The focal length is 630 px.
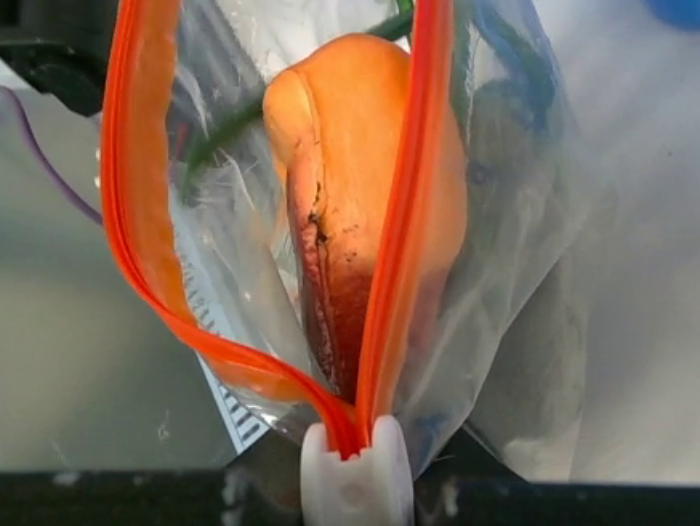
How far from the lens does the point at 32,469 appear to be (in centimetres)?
55.7

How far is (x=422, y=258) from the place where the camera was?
0.307 feet

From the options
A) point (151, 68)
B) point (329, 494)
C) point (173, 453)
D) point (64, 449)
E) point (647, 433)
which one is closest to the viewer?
point (329, 494)

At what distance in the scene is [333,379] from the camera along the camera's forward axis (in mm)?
94

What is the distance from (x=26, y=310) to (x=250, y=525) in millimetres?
655

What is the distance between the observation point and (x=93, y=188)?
591 millimetres

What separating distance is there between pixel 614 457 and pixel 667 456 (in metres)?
0.023

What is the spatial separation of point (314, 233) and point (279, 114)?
0.069 feet

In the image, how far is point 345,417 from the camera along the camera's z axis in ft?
0.269

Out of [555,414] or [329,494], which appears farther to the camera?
[555,414]

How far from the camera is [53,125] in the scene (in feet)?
2.167

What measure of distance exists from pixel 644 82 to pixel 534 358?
0.496 ft

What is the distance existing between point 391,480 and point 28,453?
1.955 feet

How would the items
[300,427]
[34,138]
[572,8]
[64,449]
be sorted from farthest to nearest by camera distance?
[34,138]
[64,449]
[572,8]
[300,427]

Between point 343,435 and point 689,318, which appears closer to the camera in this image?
point 343,435

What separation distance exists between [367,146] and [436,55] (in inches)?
0.69

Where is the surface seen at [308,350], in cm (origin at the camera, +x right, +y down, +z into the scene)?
(-0.7, 1.4, 9.9)

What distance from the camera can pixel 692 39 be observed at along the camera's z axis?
1.016 feet

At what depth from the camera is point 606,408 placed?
0.292 metres

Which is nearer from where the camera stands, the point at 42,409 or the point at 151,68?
the point at 151,68

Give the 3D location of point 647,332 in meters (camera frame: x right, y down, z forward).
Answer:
(0.141, 0.033, 0.290)

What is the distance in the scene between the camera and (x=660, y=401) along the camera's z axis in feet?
0.916

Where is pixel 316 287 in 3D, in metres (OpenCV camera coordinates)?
(-0.005, 0.004, 0.098)
